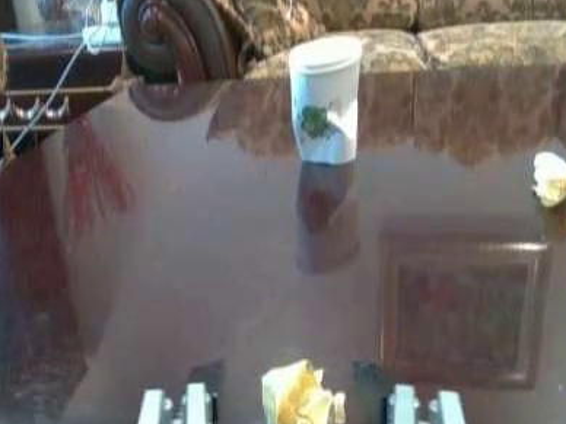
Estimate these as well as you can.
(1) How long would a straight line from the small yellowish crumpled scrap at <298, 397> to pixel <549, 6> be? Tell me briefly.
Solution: Looks like 171.0 cm.
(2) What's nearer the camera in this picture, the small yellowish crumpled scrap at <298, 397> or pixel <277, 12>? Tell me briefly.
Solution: The small yellowish crumpled scrap at <298, 397> is closer to the camera.
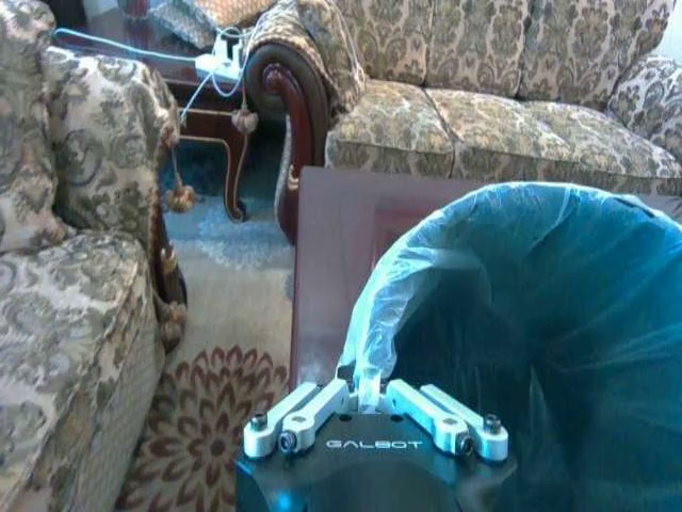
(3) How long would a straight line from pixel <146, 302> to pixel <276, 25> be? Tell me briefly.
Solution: Looks like 88.7 cm.
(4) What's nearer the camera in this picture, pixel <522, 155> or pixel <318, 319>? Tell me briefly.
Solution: Pixel <318, 319> is closer to the camera.
